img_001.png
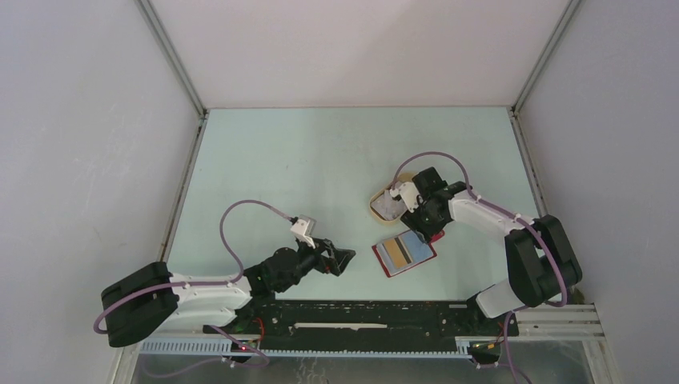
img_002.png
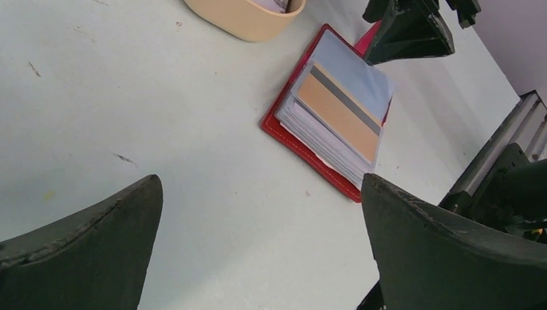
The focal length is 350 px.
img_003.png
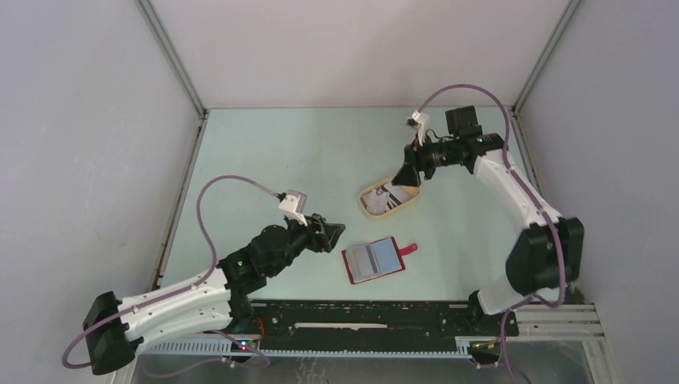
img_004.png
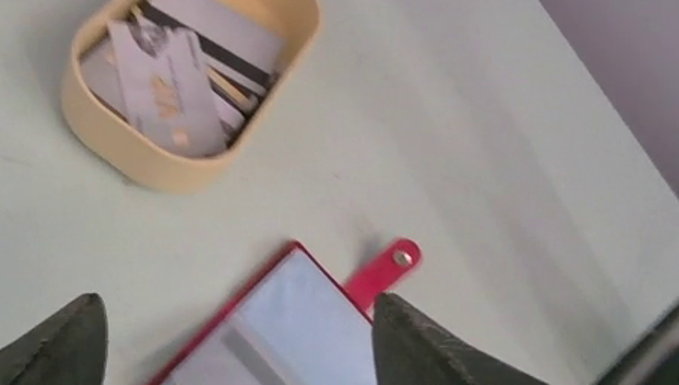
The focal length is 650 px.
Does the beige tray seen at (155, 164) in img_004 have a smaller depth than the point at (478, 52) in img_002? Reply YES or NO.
YES

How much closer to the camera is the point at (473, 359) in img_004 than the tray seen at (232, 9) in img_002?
14.2 centimetres

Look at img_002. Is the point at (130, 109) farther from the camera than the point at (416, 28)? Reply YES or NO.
NO

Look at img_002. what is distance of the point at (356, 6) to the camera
39.9 centimetres

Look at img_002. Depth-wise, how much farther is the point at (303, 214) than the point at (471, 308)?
18.3 centimetres

